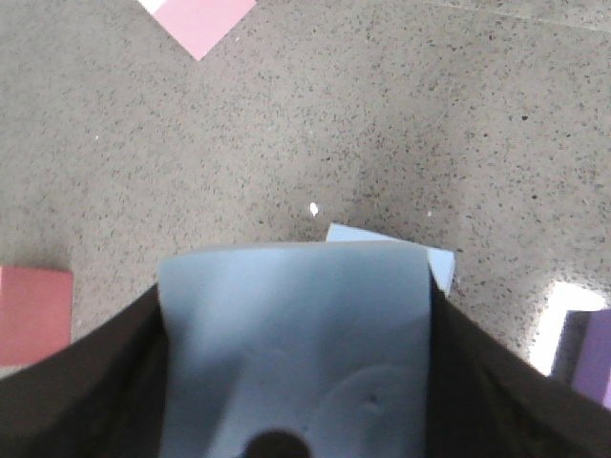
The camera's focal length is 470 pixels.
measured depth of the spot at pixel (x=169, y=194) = 33.7 centimeters
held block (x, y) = (x=441, y=270)
